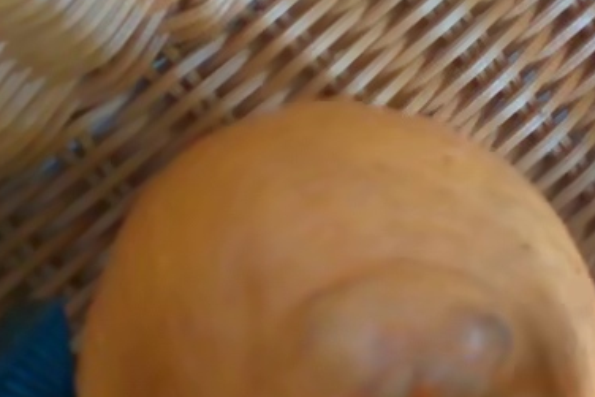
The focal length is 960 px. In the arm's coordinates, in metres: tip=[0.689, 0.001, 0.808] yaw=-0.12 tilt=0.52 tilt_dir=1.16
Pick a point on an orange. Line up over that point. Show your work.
Orange: at (344, 301)
Spot straight below the gripper: (346, 366)
Error right in the picture ~ -0.003 m
Error up in the picture ~ 0.010 m
Picture right, in the arm's axes = (cos(yaw), sin(yaw)) = (cos(-0.12), sin(-0.12)) = (0.993, -0.120)
Picture up, in the arm's axes = (-sin(yaw), cos(yaw)) = (0.120, 0.993)
Move = error right * picture right + error up * picture up = -0.003 * (0.993, -0.120) + 0.010 * (0.120, 0.993) = (-0.002, 0.010) m
New position = tip + move = (0.689, 0.001) + (-0.002, 0.010) = (0.687, 0.011) m
Length of the move = sqrt((-0.002)**2 + 0.010**2) = 0.010 m
Lined up before the move (within 0.02 m)? 0.010 < 0.02, so yes
